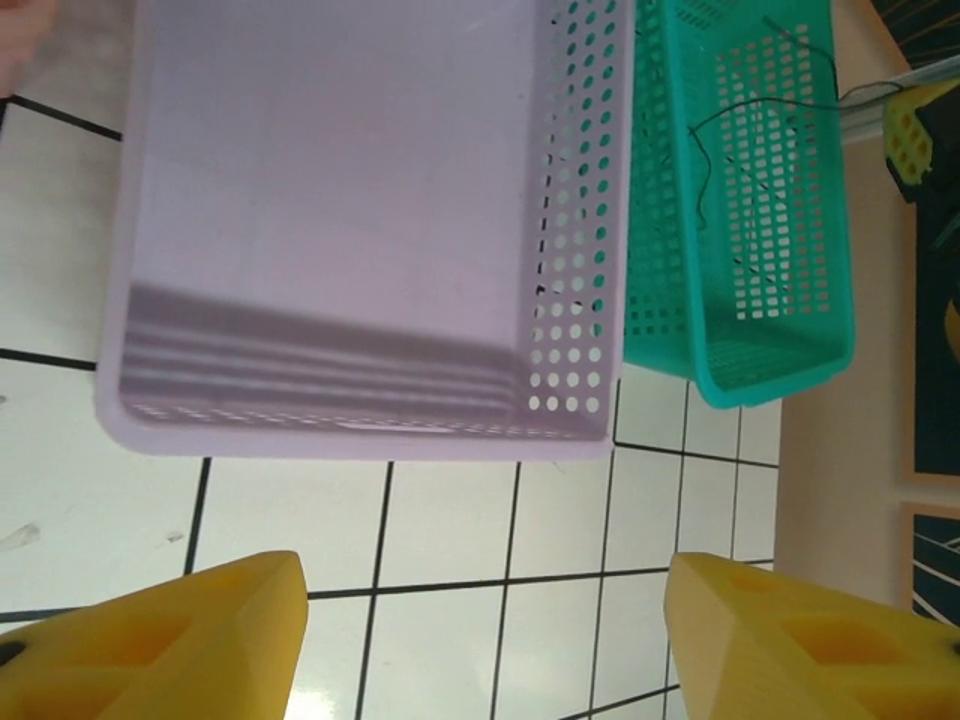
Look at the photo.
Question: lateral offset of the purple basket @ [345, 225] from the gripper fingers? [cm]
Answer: That's 7.4 cm to the left.

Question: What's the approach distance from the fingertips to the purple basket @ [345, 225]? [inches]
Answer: That'd be 9.9 in.

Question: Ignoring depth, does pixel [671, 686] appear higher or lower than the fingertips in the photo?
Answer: Pixel [671, 686] is lower in the photo.

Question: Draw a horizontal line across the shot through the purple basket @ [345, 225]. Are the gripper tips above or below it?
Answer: The gripper tips appear below the purple basket @ [345, 225] in the shot.

